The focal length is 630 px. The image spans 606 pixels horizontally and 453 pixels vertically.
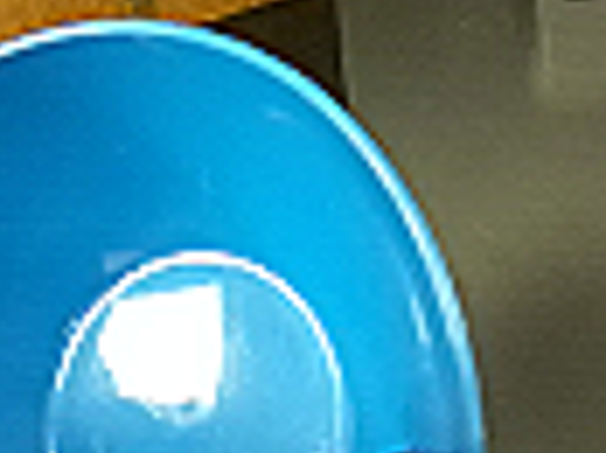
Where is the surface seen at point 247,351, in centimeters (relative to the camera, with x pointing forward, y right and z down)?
(19.2, -1.7, 3.8)

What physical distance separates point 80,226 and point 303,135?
8.5 cm

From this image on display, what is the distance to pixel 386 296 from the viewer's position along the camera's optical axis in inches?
5.43

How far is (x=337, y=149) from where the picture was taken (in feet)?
0.44

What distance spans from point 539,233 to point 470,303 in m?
0.06

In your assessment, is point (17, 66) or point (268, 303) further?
point (268, 303)

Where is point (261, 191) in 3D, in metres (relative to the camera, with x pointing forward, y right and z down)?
(0.172, -0.011, -0.010)

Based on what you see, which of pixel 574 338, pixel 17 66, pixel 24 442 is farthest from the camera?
pixel 574 338

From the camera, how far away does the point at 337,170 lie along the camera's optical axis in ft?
0.45

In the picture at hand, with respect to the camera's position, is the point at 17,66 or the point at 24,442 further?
the point at 24,442

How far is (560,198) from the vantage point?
0.38 metres

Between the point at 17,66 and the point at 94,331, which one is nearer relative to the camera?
the point at 17,66

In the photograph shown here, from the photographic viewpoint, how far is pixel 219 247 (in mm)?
200

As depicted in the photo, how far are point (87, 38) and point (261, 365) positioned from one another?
10.3 centimetres

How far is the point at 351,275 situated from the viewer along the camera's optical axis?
6.05 inches

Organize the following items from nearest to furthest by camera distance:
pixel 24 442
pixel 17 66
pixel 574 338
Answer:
pixel 17 66 → pixel 24 442 → pixel 574 338

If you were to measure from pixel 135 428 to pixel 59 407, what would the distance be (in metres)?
0.03

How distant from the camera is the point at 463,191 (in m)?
0.41

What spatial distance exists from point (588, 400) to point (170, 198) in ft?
0.93

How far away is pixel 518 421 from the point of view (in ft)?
1.21

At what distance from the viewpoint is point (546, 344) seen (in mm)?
370

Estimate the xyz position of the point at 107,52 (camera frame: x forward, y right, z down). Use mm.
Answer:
(153, -47, -42)

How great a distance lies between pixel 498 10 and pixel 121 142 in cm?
32.5
